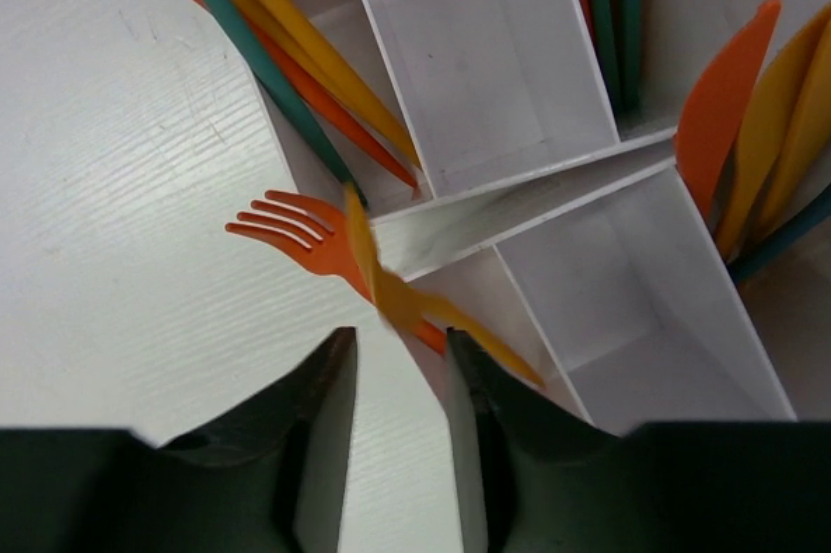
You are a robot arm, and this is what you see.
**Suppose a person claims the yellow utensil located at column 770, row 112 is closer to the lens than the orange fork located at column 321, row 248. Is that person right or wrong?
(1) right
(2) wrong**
1

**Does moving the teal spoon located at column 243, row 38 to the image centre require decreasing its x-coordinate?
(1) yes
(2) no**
2

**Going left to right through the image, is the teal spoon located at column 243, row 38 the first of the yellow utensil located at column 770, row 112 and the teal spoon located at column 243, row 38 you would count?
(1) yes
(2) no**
1

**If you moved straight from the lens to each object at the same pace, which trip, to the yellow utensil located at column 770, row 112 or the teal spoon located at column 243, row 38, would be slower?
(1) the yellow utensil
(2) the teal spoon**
2

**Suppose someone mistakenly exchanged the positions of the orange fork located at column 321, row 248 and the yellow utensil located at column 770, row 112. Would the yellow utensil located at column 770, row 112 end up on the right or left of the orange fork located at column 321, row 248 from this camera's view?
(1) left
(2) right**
1

